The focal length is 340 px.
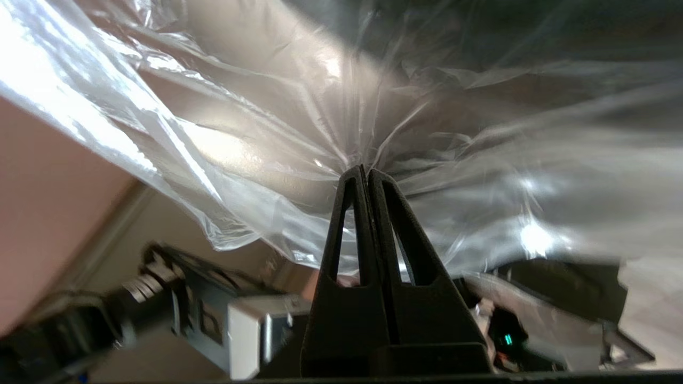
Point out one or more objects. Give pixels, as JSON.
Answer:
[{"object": "new bag", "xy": [277, 122]}]

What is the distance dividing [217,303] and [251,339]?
0.274 feet

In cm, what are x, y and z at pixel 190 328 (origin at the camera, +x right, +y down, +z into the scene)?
(-22.3, 20.2, 50.8)

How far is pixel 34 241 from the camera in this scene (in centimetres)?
52.9

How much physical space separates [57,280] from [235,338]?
34.2cm

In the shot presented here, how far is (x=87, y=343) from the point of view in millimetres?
427

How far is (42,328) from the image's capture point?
0.408m

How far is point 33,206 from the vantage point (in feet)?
1.718

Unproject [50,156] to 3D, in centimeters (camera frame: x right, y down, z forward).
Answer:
(-44.7, -5.5, 52.8)

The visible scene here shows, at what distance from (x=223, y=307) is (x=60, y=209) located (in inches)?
13.02

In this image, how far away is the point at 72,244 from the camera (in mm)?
560

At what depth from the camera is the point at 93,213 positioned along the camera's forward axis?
0.581m

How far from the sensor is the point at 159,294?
484mm

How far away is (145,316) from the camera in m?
0.465

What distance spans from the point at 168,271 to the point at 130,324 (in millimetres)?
84
